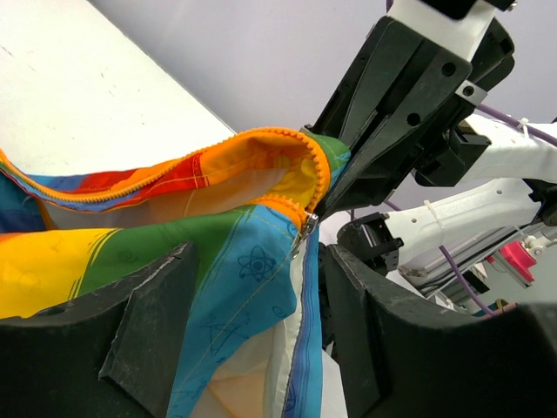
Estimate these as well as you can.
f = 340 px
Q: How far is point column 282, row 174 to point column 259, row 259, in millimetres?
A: It comes to 48 millimetres.
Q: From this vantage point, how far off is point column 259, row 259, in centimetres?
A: Its depth is about 14.5 centimetres.
